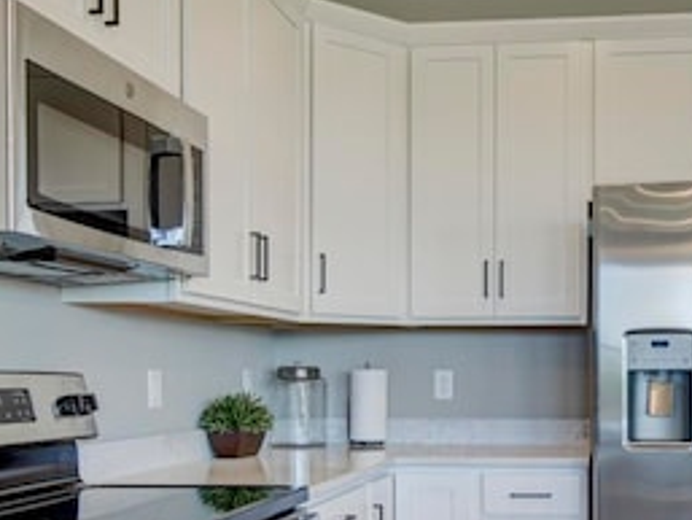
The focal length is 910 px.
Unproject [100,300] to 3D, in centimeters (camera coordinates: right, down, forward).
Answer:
(-58, 11, 238)

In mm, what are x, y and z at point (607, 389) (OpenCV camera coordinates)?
(819, 403, 2741)

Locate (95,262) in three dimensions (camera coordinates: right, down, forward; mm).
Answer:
(-510, 15, 2048)

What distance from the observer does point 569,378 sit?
3.50m

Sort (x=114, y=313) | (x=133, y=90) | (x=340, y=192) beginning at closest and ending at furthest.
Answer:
(x=133, y=90)
(x=114, y=313)
(x=340, y=192)

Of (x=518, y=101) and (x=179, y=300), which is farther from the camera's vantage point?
(x=518, y=101)

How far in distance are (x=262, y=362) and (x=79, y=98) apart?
185cm

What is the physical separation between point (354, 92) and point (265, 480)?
5.16 ft

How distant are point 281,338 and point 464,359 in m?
0.74

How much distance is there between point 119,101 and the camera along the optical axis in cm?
205

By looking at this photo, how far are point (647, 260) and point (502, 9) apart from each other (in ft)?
4.78

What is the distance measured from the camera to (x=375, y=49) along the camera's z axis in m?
3.50

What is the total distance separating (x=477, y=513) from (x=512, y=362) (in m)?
0.79

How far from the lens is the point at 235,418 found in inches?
118

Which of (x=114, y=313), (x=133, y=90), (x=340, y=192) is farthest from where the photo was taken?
(x=340, y=192)

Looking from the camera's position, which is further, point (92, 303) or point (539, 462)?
point (539, 462)

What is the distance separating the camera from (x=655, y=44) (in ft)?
10.7

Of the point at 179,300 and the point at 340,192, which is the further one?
the point at 340,192

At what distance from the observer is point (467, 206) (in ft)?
11.3

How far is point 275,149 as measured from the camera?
3031 millimetres

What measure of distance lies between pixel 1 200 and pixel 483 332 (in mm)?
2307

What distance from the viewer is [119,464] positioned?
2550 millimetres

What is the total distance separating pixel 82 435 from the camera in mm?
2279
